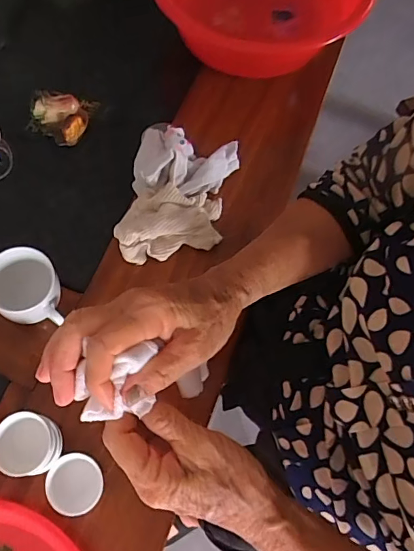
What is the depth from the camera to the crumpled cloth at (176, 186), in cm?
57.4
